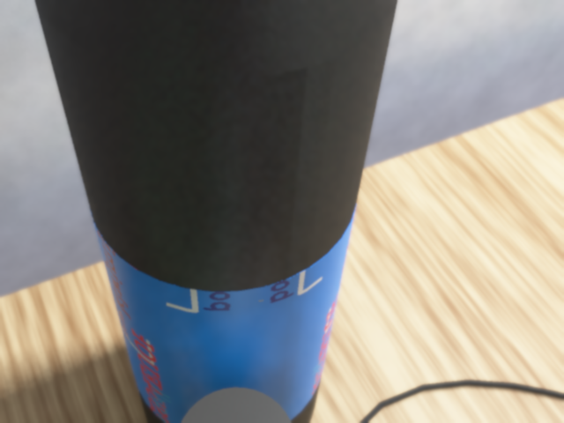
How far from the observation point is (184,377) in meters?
0.24

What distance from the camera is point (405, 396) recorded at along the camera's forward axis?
1.111 feet

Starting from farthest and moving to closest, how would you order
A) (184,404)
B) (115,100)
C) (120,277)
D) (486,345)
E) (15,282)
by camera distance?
(15,282) → (486,345) → (184,404) → (120,277) → (115,100)

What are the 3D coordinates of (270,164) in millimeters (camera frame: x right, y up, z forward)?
(-3, 11, 156)

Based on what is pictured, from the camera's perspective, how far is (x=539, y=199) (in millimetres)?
433

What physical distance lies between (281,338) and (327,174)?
75 millimetres

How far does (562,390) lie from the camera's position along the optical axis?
13.69 inches

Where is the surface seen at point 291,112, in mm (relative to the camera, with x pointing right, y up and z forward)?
(2, 22, 146)

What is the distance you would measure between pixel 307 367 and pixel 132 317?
0.240 ft

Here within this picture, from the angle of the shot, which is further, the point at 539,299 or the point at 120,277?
the point at 539,299

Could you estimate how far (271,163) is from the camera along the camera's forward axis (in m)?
0.16

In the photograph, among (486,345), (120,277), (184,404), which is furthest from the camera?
(486,345)

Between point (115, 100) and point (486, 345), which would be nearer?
point (115, 100)

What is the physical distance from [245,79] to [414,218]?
0.30m

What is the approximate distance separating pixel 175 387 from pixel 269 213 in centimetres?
10.8

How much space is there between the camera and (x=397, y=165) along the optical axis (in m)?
0.45

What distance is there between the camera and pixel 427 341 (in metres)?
0.36

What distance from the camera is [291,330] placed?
22.4 cm

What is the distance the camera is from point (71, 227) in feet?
1.50

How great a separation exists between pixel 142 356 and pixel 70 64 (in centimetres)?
13.2

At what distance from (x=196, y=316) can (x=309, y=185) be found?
0.06 metres

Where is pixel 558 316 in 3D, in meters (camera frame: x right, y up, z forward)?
(0.155, -0.059, 0.377)

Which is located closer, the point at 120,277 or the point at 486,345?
the point at 120,277
